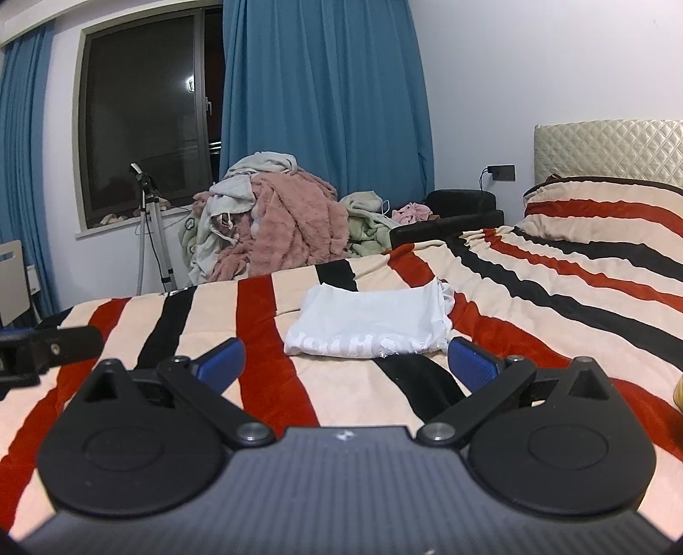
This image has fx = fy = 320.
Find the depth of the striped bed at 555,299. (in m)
0.531 m
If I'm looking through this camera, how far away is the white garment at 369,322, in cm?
51.3 cm
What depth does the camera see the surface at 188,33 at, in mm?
1481 mm
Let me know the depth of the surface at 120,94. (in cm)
141.3 cm
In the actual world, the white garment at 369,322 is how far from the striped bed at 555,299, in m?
0.378 m
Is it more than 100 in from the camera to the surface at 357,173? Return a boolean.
false
